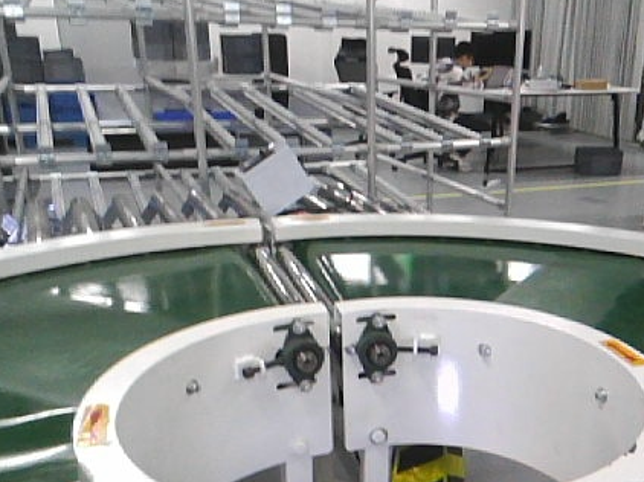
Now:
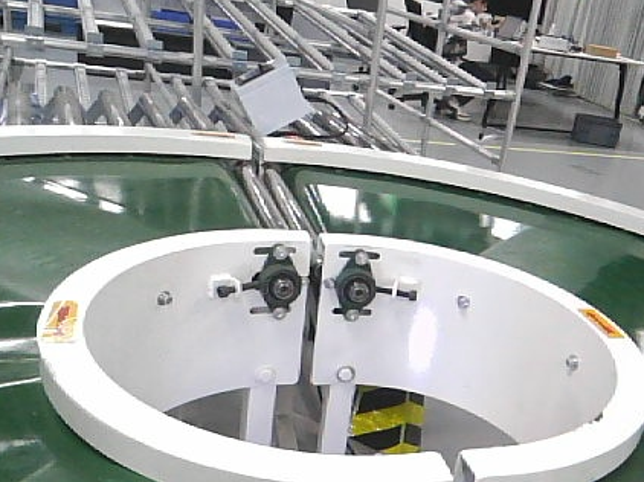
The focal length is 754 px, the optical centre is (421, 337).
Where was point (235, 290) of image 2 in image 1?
[260, 369]
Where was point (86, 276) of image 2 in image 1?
[114, 377]
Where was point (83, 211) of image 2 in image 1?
[107, 314]
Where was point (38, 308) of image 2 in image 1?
[72, 415]
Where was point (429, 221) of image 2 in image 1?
[444, 274]
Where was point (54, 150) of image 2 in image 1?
[74, 260]
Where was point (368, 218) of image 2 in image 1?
[384, 280]
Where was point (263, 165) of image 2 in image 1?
[275, 244]
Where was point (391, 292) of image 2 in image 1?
[412, 349]
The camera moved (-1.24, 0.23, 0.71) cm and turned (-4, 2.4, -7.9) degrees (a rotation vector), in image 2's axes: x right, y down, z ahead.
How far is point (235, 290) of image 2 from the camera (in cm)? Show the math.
Match in image 1: (260, 369)
Lens distortion: small
Without the rotation = (260, 369) rotated by (4, -2.4, 7.9) degrees = (227, 292)
Parallax in x = 227 - 235 = -8 px, too small to triangulate
Depth by eye ≈ 103.0 cm
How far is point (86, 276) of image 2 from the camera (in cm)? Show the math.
Match in image 1: (114, 377)
Lens distortion: small
Without the rotation = (114, 377) rotated by (4, -2.4, 7.9) degrees = (77, 279)
Parallax in x = 77 - 86 = -9 px, too small to triangulate
Depth by eye ≈ 83.6 cm
